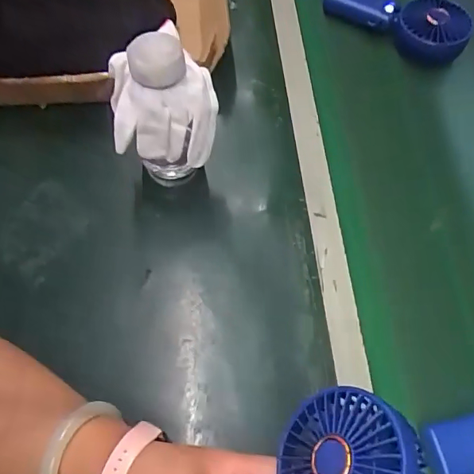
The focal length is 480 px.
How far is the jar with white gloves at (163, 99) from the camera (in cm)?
44.0
